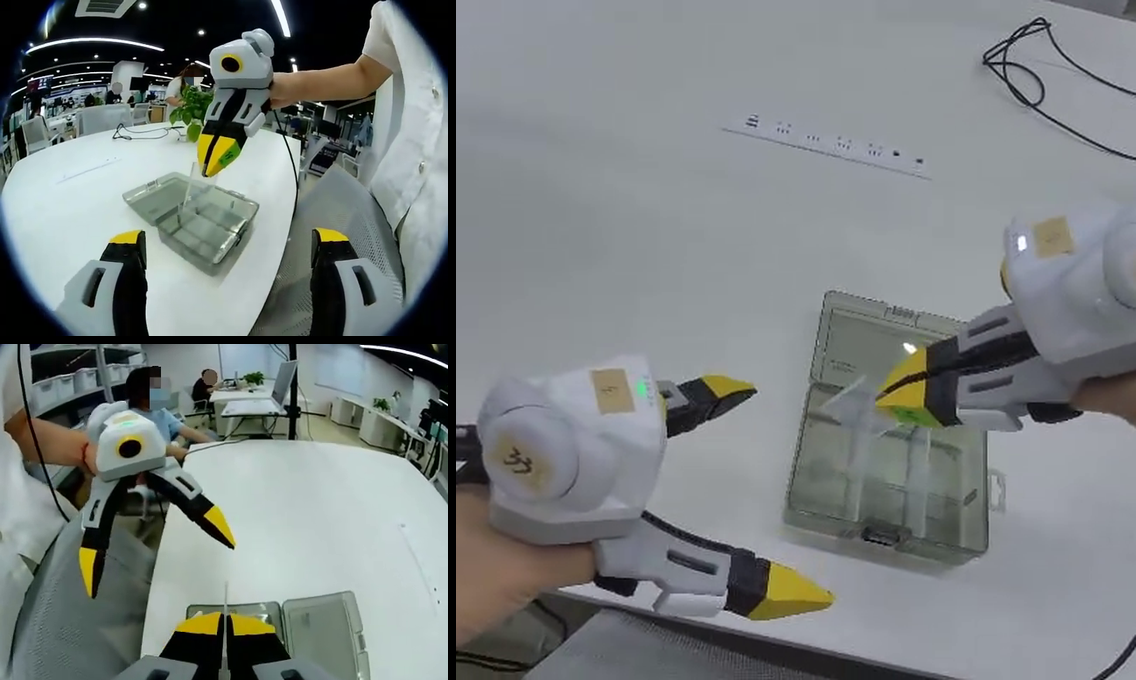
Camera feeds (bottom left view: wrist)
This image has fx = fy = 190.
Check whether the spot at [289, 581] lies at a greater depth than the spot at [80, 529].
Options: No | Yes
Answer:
Yes
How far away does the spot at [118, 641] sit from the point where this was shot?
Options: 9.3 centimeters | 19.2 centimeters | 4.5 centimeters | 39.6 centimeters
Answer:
19.2 centimeters
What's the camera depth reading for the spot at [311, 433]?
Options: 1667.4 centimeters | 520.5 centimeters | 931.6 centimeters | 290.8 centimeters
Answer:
290.8 centimeters
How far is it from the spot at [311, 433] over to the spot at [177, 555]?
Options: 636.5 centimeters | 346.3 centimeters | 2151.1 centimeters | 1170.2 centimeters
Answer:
346.3 centimeters
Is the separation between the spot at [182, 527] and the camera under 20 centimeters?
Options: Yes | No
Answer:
No
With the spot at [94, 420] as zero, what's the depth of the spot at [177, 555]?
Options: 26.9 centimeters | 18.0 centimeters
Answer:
18.0 centimeters
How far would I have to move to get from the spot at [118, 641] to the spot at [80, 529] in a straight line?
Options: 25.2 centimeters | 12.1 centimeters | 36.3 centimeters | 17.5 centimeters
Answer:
17.5 centimeters
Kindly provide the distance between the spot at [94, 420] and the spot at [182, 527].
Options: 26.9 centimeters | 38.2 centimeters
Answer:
26.9 centimeters
